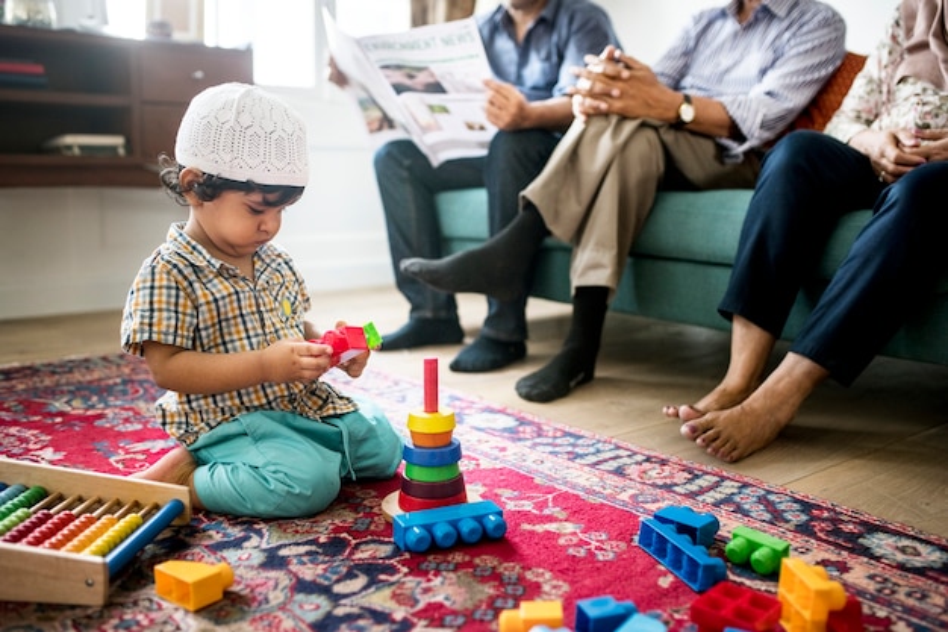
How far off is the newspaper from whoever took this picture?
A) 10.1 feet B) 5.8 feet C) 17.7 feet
A)
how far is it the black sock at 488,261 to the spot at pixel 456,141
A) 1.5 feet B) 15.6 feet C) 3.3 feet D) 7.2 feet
A)
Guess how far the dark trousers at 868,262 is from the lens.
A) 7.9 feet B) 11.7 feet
A)
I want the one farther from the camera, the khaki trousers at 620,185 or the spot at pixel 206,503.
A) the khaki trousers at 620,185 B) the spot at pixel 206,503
A)
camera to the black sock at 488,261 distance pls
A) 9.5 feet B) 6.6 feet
A)
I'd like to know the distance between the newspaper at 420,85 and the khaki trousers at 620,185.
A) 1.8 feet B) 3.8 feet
A)
